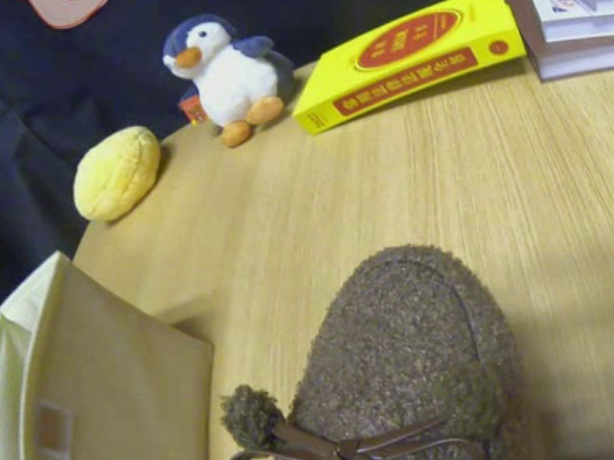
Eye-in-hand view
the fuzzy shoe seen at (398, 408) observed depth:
12 cm
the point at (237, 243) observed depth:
47 cm
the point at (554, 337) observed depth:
22 cm
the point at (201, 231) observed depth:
54 cm
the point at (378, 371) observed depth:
13 cm
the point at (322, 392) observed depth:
13 cm
